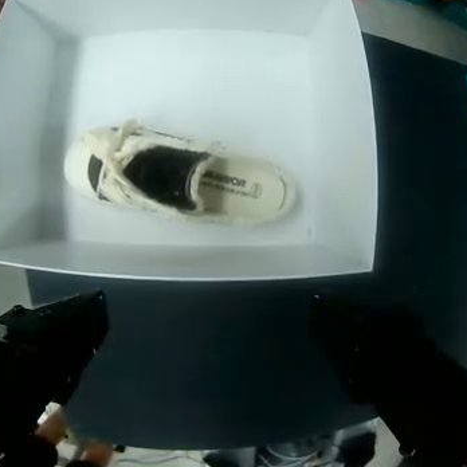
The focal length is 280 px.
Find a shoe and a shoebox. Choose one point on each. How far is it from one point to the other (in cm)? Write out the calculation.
Shoe: pixel (134, 167), depth ~ 27.5 cm
Shoebox: pixel (203, 47), depth ~ 34.1 cm
Difference across the image ~ 18.2 cm
Depth difference = 34.1 - 27.5 = 6.6 cm
Total distance = sqrt(difference across the image**2 + depth difference**2) = sqrt(18.2**2 + 6.6**2) = 19.4 cm
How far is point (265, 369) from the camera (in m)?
0.344
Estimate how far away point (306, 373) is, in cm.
34.4
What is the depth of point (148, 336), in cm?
34.5
